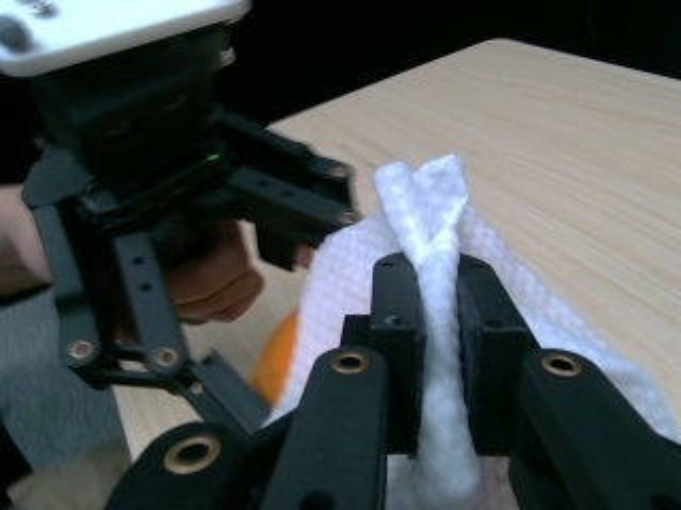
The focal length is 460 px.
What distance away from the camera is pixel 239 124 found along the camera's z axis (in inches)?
6.91

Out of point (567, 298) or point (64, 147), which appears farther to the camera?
point (567, 298)

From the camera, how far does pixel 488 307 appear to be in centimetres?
7.7

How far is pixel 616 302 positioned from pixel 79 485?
391 millimetres

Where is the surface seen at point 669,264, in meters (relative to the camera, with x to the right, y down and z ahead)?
(0.213, 0.006, 0.280)

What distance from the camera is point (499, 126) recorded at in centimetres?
45.9

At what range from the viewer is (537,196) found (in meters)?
0.36

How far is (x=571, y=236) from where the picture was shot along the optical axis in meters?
0.32

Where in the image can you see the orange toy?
(275,360)

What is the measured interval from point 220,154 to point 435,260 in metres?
0.10

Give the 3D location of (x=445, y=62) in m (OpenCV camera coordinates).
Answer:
(0.145, -0.264, 0.622)

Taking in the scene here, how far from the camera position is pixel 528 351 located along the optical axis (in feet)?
0.23

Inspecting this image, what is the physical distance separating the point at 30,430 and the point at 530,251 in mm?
1199

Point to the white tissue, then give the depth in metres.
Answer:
[433,213], 0.125 metres

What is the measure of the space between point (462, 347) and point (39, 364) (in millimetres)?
1424

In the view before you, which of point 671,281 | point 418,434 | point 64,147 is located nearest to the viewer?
point 418,434

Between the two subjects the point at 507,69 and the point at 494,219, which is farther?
the point at 507,69

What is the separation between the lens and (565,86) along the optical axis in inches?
19.79

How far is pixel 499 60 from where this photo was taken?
59.4 centimetres
